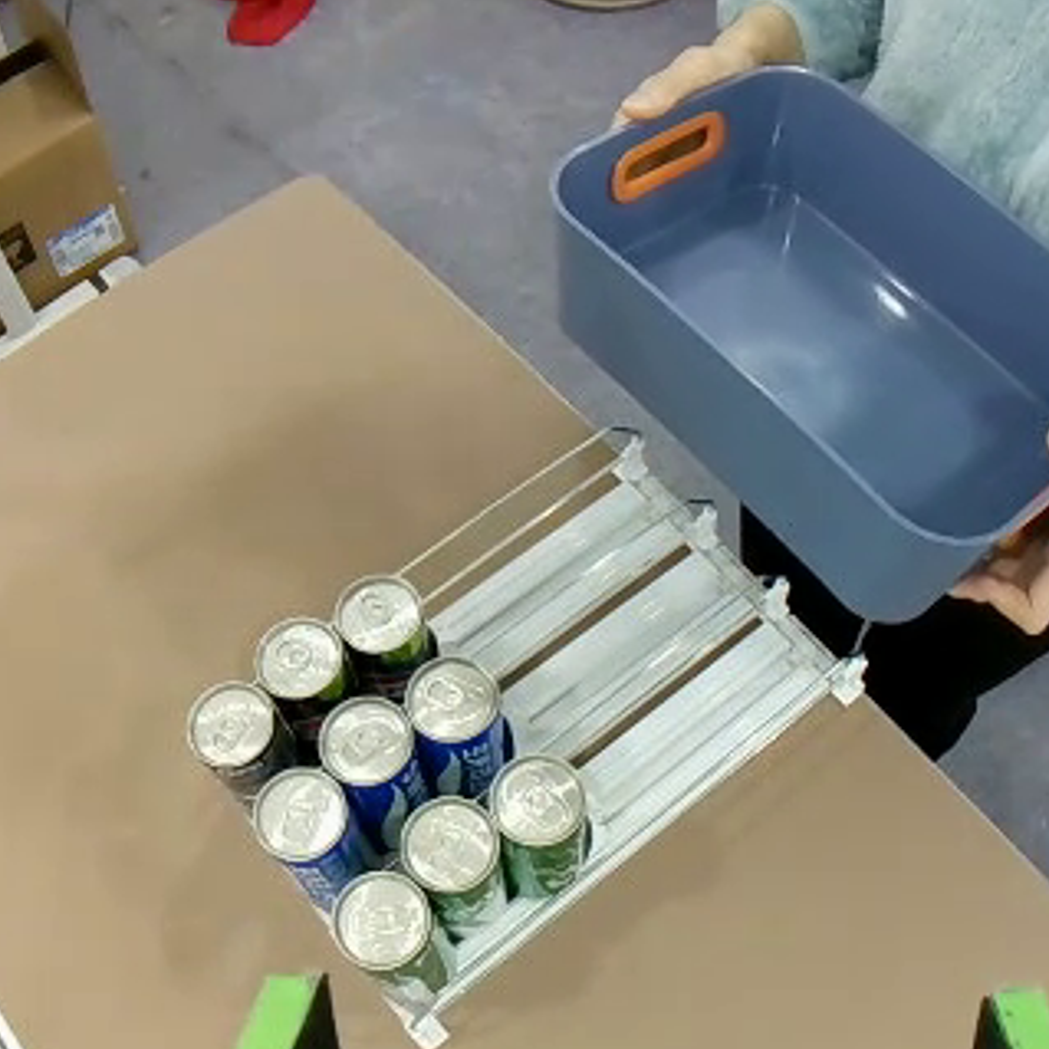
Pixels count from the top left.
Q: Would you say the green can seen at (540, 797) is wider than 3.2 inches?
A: No.
